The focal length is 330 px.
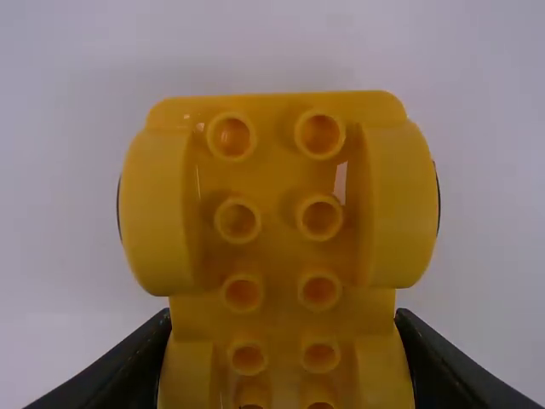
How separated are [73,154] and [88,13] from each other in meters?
0.049

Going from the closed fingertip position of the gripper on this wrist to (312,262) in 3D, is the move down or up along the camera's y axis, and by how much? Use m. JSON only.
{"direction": "up", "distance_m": 0.023}

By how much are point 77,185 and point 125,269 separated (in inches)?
1.53

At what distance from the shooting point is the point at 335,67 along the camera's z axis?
110 mm

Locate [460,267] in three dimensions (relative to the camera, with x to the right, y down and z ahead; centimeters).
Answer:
(7.0, 2.3, 12.9)

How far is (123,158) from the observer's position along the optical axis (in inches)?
4.90

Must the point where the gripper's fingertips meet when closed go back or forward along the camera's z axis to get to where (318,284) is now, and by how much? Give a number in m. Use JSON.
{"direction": "back", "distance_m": 0.023}

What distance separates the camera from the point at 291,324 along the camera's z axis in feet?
0.249

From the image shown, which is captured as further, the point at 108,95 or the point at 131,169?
the point at 108,95

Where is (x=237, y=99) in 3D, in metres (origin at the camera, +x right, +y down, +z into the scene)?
(-0.009, -0.022, 0.068)

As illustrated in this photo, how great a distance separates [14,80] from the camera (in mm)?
118

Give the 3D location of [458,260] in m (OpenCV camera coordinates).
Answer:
(0.069, 0.020, 0.128)

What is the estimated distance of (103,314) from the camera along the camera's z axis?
14.7 centimetres

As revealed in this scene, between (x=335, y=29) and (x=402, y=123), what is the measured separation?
0.189ft

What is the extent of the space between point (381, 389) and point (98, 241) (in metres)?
0.119

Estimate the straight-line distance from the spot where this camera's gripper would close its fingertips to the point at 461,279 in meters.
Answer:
0.080

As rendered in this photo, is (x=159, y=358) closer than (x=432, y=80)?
Yes

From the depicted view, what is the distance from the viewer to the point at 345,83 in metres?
0.111

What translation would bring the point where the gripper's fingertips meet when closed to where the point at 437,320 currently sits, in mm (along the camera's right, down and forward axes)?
(65, 12, 42)

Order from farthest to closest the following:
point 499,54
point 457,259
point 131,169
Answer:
point 457,259 > point 499,54 > point 131,169

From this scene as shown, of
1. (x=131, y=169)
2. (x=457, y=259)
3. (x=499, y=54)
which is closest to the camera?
(x=131, y=169)

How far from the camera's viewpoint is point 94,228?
0.134m

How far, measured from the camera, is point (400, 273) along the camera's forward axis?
0.210 ft

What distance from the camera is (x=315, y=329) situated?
0.076m

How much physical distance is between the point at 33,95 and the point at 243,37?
0.261 feet

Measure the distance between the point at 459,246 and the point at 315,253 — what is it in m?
0.082

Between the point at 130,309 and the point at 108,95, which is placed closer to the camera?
the point at 108,95
